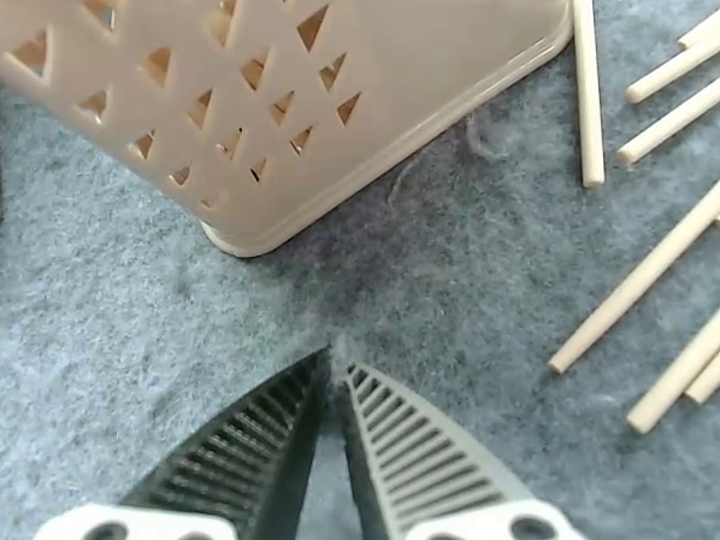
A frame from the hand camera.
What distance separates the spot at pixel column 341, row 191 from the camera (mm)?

176 mm

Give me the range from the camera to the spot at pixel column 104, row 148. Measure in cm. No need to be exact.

12 cm

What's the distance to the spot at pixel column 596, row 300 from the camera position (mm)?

149 mm

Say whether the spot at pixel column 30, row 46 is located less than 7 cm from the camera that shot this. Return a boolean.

False

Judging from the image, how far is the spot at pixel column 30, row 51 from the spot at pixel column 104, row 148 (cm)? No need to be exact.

3 cm

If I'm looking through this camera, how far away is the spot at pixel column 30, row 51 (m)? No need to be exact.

0.09 m

